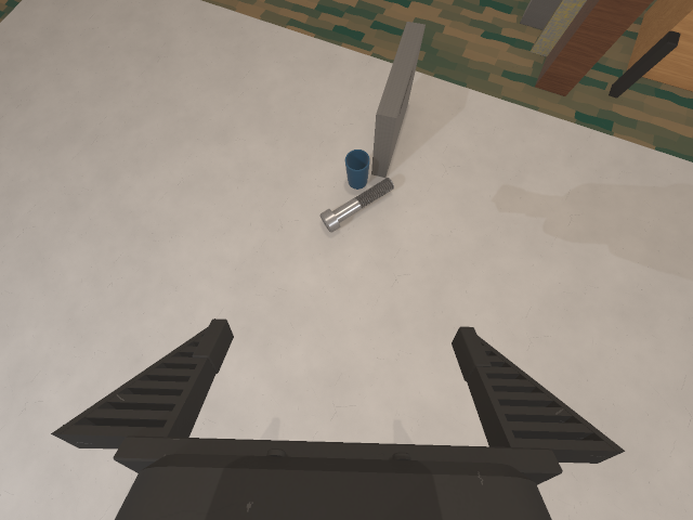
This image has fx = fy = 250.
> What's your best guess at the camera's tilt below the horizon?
About 76 deg
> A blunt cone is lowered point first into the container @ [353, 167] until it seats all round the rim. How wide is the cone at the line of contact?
About 0.03 m
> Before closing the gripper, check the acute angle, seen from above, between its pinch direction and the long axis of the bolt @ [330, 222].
About 35 deg
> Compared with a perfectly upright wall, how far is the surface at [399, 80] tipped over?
About 90 deg
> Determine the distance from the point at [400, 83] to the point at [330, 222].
About 0.18 m
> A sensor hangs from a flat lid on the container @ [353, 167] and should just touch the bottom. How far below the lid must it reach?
About 0.05 m
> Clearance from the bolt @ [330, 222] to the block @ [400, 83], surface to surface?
About 0.01 m
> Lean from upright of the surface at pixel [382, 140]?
About 0 deg
